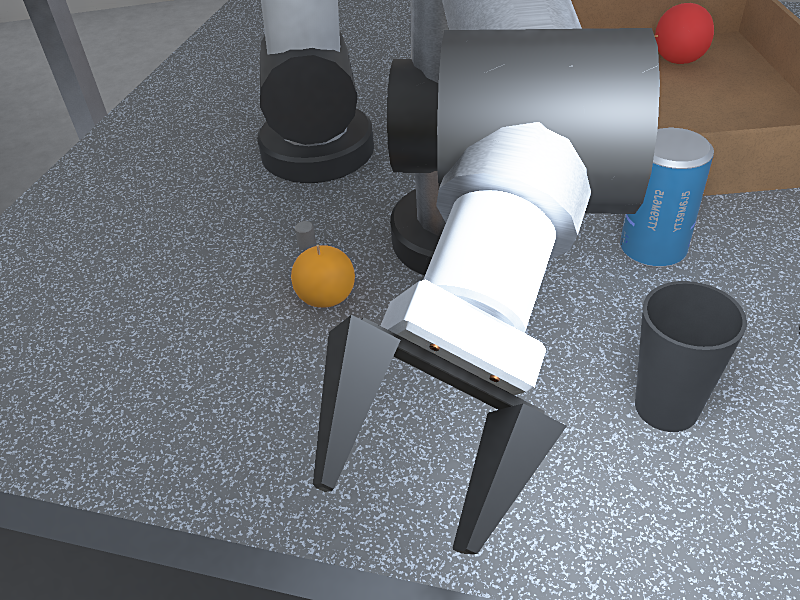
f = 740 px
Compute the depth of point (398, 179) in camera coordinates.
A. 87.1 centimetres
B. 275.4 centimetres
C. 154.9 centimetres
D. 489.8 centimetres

A

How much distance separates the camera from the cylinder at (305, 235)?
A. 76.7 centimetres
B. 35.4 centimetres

A

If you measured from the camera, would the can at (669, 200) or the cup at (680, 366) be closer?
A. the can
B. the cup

B

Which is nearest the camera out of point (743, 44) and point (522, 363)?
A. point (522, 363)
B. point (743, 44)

A

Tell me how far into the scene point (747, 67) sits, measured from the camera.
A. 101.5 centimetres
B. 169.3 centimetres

A

